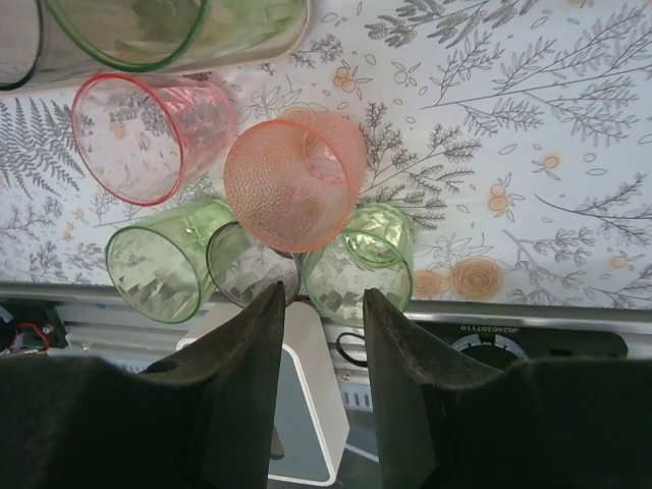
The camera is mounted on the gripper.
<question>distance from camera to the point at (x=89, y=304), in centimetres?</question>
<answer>48.1</answer>
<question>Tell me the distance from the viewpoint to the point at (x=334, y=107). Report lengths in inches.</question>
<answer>11.5</answer>
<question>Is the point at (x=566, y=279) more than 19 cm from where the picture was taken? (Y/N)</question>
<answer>Y.</answer>
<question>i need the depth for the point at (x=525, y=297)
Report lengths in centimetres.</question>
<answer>31.4</answer>
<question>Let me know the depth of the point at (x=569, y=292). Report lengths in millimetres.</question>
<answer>302</answer>
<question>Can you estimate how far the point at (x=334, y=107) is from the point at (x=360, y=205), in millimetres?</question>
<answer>78</answer>
